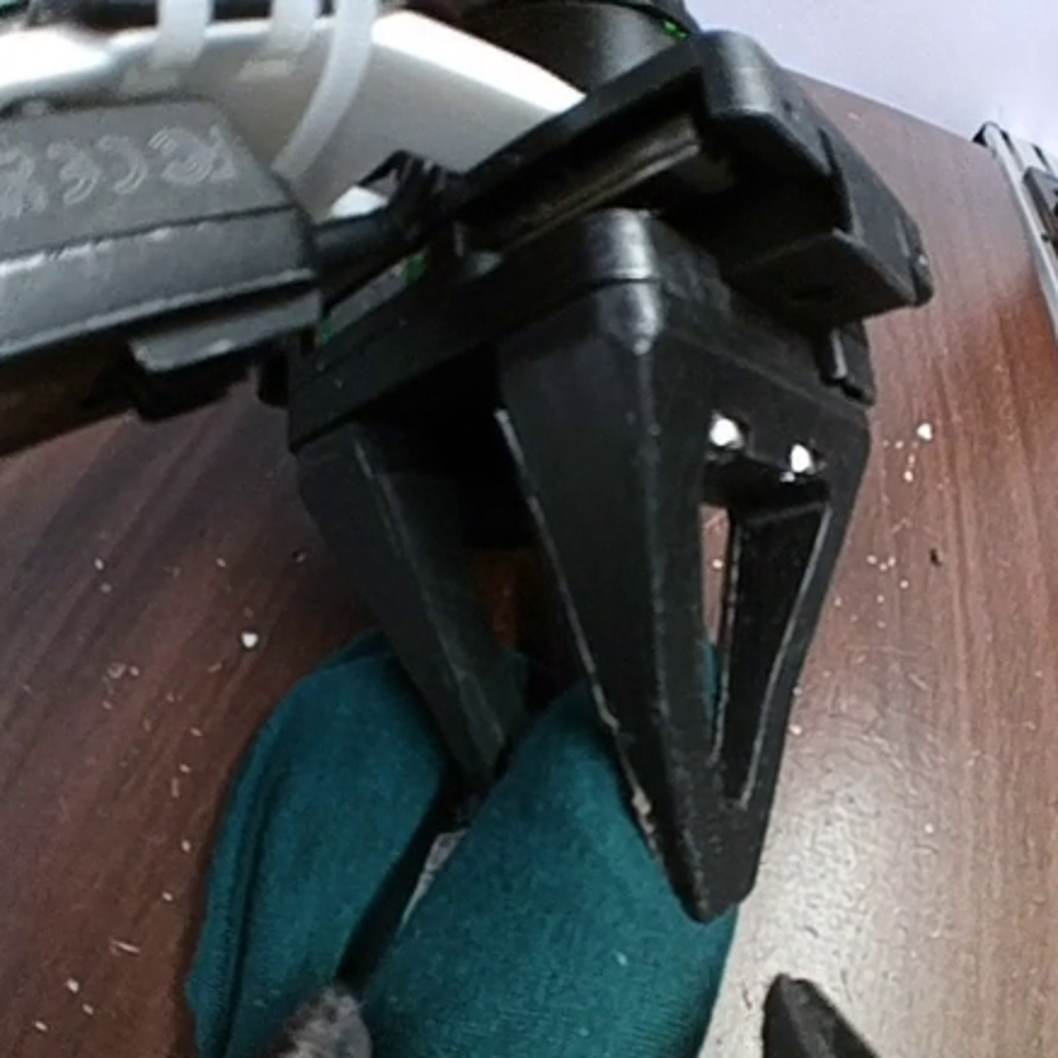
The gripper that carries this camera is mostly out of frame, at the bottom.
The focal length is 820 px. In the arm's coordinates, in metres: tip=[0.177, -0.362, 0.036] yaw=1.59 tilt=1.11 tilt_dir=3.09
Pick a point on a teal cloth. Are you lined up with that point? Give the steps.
Teal cloth: at (538, 1003)
Where the gripper would land if lowered straight down: (564, 1020)
Error right in the picture ≈ -0.005 m
Error up in the picture ≈ 0.000 m
Picture right, in the arm's axes = (cos(yaw), sin(yaw)) = (cos(1.59), sin(1.59)) = (-0.019, 1.000)
Picture up, in the arm's axes = (-sin(yaw), cos(yaw)) = (-1.000, -0.019)
Move = error right × picture right + error up × picture up = -0.005 × (-0.019, 1.000) + 0.000 × (-1.000, -0.019) = (0.000, -0.005) m
Goal = tip + move = (0.177, -0.362) + (0.000, -0.005) = (0.177, -0.367) m
Distance to move = √(0.000² + (-0.005)²) = 0.005 m
Lined up (within 0.02 m)? 0.005 < 0.02, so yes
